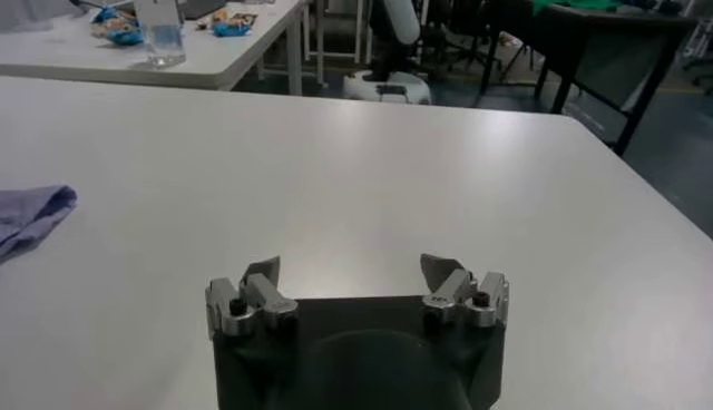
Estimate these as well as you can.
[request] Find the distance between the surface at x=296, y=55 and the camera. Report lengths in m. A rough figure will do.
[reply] 1.74
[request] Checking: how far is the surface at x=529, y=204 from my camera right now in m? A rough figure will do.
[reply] 0.39
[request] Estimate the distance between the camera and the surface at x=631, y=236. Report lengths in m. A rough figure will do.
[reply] 0.35
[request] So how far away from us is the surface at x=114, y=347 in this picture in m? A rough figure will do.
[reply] 0.23
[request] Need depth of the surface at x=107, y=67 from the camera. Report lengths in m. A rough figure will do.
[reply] 0.67
